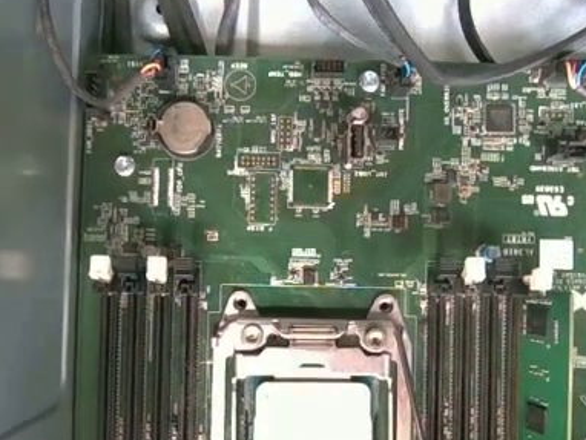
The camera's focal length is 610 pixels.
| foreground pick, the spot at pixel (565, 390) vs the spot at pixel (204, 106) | the spot at pixel (565, 390) |
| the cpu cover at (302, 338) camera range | 8.9 inches |
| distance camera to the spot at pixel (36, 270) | 7.9 inches |
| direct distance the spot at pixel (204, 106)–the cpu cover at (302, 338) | 3.8 inches |
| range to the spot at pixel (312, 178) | 9.4 inches |
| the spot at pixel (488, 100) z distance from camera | 9.6 inches |
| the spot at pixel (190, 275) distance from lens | 8.6 inches |
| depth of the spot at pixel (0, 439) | 6.8 inches |
